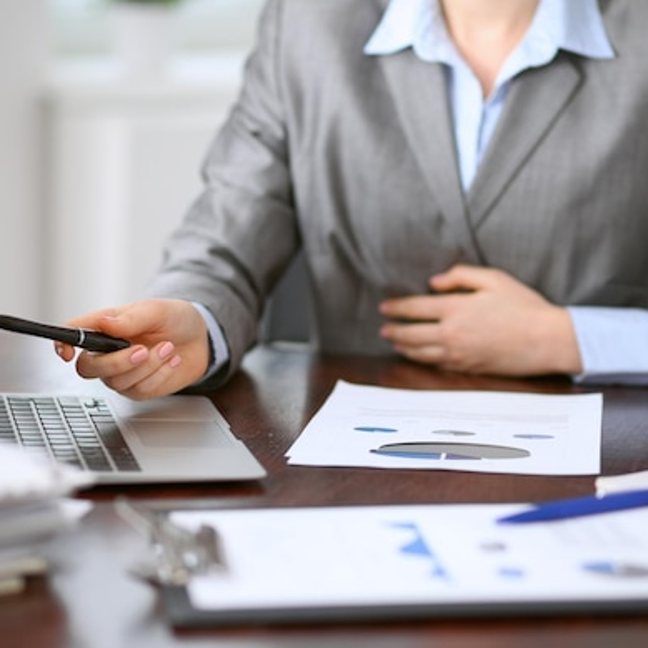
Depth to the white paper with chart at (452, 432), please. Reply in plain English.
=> Its depth is about 4.6 ft.
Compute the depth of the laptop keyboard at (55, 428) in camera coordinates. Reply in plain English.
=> It's 4.4 ft away.
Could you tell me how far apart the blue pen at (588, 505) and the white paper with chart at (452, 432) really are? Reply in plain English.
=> They're about 0.8 ft apart.
